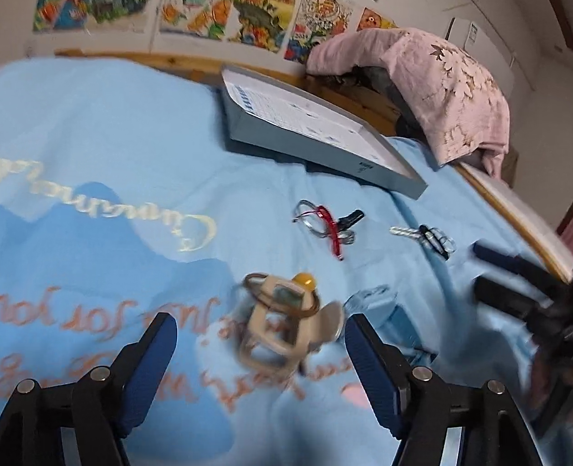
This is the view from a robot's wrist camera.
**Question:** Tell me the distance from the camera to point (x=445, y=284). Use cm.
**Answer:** Judging by eye, point (x=445, y=284) is 27.8cm from the camera.

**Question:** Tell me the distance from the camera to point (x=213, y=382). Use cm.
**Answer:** Judging by eye, point (x=213, y=382) is 12.3cm from the camera.

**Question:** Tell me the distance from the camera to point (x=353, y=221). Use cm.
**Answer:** Judging by eye, point (x=353, y=221) is 32.6cm from the camera.

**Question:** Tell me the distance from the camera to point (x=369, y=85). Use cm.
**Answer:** Judging by eye, point (x=369, y=85) is 90.2cm from the camera.

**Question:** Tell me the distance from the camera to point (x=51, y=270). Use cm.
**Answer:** Judging by eye, point (x=51, y=270) is 11.2cm from the camera.

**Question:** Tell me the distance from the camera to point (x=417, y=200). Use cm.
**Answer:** Judging by eye, point (x=417, y=200) is 45.4cm from the camera.

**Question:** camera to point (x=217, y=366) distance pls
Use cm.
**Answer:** Point (x=217, y=366) is at a depth of 13.3cm.

